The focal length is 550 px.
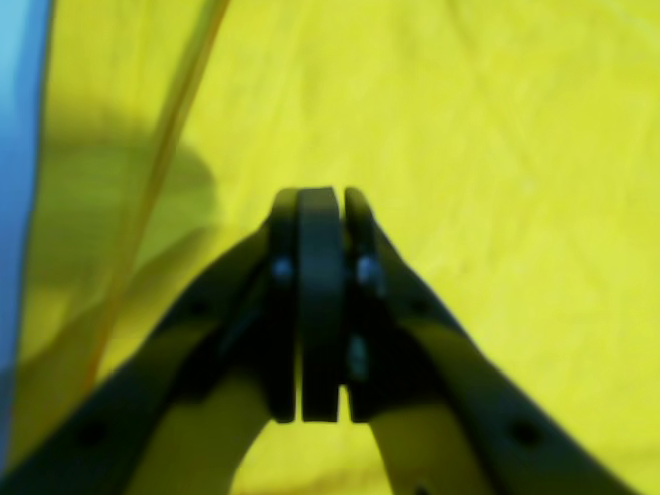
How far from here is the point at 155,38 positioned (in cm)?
13.4

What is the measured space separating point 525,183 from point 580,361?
0.062m

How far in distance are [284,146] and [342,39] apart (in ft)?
0.110

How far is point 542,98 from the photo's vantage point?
0.169 m

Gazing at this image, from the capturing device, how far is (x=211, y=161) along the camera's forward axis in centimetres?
14.0

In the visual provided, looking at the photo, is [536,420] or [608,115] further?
[608,115]

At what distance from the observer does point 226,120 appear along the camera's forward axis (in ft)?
0.462

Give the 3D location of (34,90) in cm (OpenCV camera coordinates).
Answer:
(-6.9, -3.7, 12.6)

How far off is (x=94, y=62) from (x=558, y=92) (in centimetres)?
13.3

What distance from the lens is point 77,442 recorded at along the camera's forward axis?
0.203ft

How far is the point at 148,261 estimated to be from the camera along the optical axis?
0.136 metres

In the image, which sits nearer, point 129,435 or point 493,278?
point 129,435

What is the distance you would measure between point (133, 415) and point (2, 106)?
95 millimetres

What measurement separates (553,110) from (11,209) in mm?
154

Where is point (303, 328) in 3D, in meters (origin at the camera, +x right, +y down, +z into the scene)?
(-0.004, 0.014, 0.091)

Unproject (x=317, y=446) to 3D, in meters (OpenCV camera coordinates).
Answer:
(-0.004, 0.057, 0.155)

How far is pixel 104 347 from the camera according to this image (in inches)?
5.28

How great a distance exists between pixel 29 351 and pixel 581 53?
7.01 inches

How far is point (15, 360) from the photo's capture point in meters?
0.128

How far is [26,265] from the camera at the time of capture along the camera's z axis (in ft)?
0.417

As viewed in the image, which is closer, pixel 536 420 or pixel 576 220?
pixel 536 420
